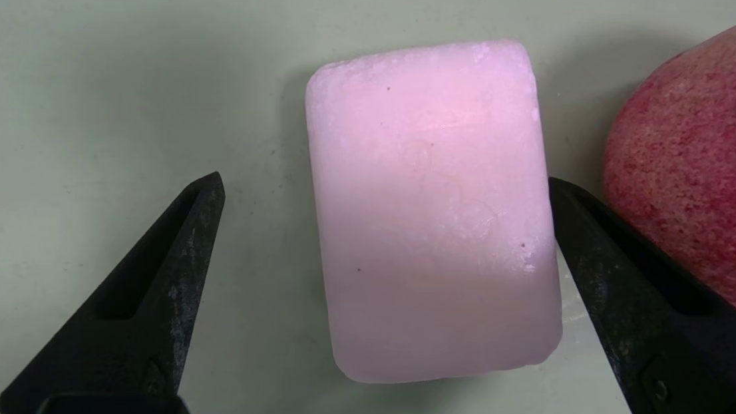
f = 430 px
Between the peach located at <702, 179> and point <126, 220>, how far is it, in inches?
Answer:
6 inches
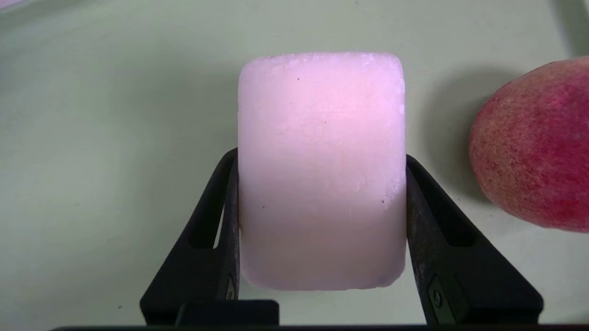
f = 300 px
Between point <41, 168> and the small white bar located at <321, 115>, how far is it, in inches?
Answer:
7 inches
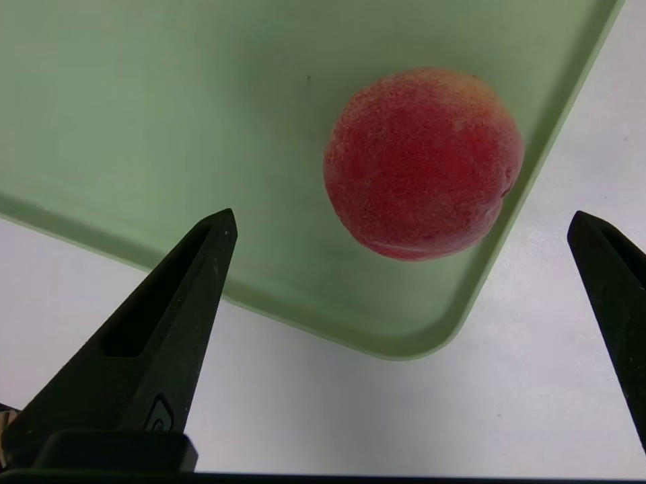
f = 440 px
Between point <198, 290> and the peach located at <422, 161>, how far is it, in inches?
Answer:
3 inches
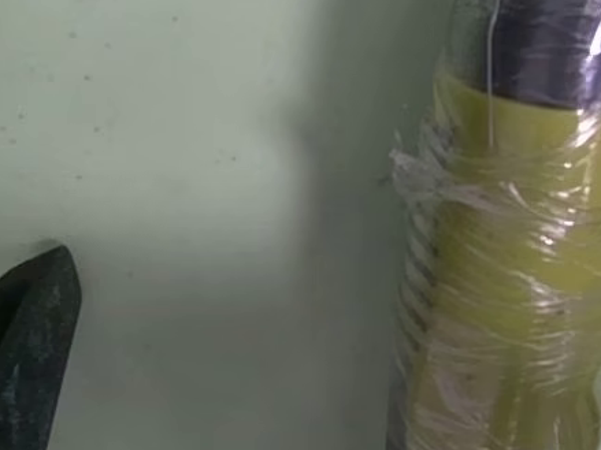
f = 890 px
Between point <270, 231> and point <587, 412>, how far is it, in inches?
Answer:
2 inches
